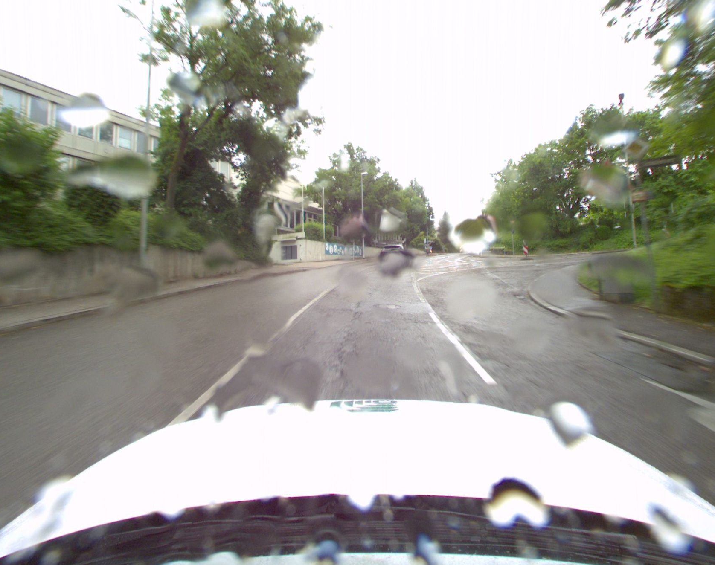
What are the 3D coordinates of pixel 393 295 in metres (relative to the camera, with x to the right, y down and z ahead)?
(1.11, 0.36, 13.16)

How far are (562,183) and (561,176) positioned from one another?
64.6 inches

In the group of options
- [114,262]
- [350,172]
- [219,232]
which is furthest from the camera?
[350,172]

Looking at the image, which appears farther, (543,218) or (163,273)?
(543,218)

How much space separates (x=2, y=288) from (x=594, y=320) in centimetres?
1305

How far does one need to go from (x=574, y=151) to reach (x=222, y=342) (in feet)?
140

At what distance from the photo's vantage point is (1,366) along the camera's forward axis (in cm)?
547

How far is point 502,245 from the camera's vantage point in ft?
159

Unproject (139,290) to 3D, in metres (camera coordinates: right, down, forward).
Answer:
(-7.39, 0.21, 14.06)

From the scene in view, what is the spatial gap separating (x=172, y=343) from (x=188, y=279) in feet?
40.6

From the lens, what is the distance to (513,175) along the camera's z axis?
60844 millimetres

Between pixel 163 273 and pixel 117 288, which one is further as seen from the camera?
pixel 163 273

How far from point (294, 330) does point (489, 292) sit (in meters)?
8.17

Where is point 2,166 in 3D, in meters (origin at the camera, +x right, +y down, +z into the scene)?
(-8.69, -2.81, 9.89)

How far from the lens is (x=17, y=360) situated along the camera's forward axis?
566 centimetres

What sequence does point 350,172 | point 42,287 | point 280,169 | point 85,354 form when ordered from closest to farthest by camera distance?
point 85,354 → point 42,287 → point 280,169 → point 350,172

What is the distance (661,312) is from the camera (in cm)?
841

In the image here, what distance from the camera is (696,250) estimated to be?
8.40 m

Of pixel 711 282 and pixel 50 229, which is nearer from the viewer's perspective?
pixel 711 282

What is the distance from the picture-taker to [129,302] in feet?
35.7

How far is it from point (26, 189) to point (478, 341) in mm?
10778

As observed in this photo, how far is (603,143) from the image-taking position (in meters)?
41.2

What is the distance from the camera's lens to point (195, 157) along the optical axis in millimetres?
24634
